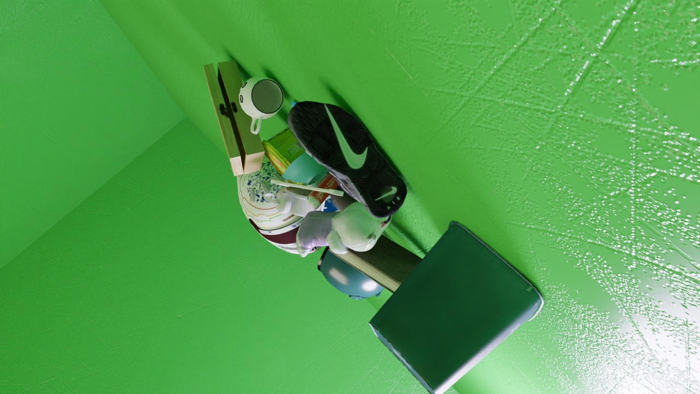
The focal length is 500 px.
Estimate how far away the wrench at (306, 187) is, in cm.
109.9
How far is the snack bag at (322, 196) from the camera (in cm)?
114.7
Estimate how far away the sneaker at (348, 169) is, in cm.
89.5
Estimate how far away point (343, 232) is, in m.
1.044
